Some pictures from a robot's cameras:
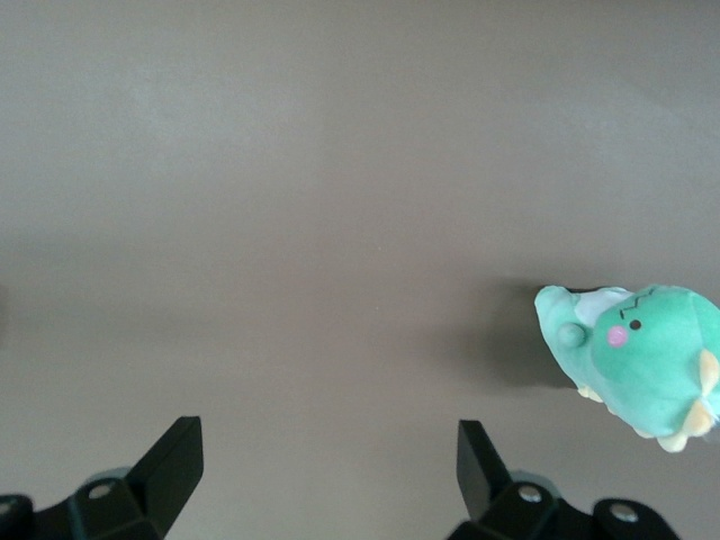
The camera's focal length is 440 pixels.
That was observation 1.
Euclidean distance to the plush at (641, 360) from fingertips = 285 mm
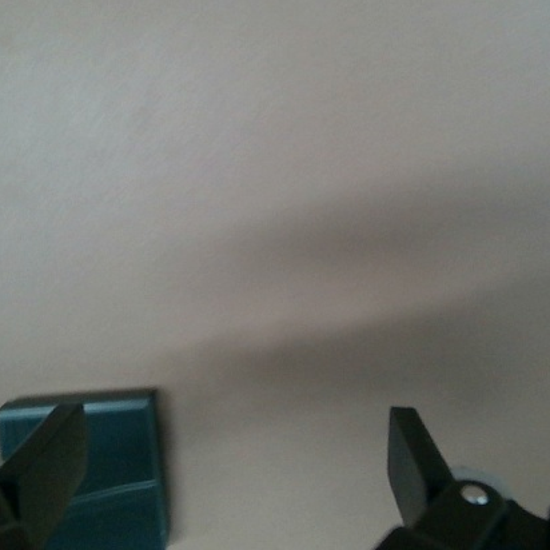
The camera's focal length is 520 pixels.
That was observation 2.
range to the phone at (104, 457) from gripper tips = 112 mm
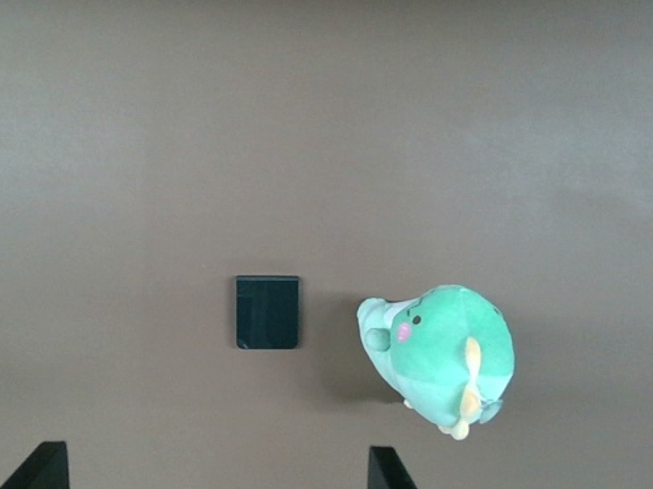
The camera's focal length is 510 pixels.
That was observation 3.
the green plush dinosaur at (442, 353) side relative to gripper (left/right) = right
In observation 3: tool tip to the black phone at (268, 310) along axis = 423 mm
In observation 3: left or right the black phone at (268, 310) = right
